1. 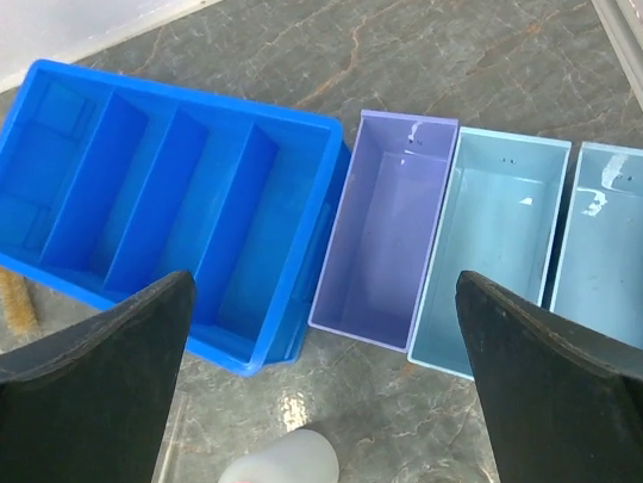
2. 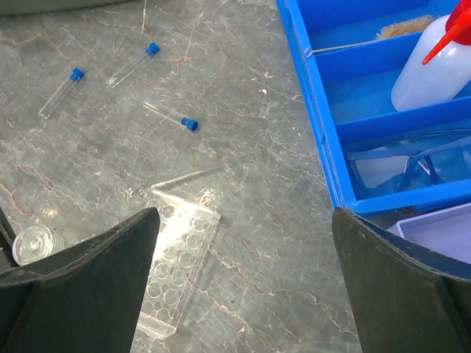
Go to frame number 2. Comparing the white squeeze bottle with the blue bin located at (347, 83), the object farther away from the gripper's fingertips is the blue bin.
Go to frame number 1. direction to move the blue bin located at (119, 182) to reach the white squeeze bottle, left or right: right
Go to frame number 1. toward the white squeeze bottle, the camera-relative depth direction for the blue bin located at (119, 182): closer
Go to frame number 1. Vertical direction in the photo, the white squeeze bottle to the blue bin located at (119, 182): up.
